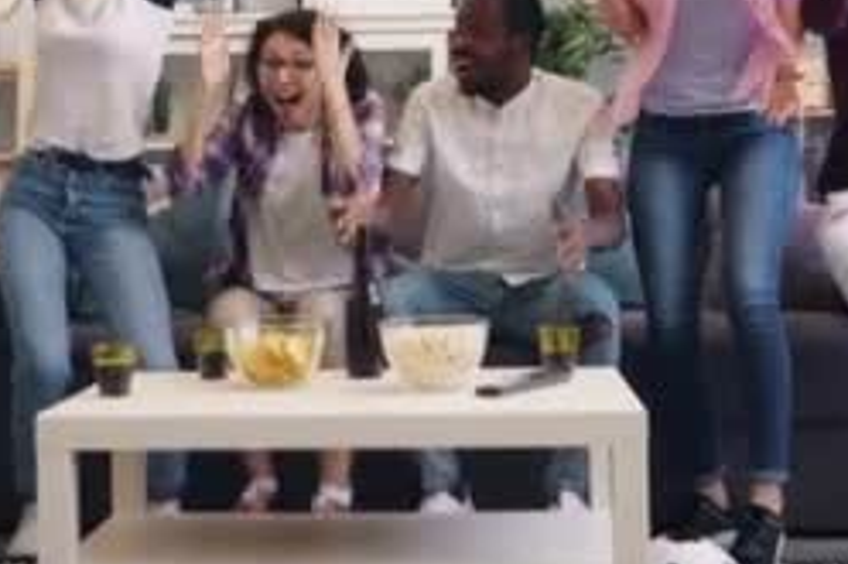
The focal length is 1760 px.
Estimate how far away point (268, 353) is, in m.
2.258
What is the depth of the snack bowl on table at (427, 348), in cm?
219.1
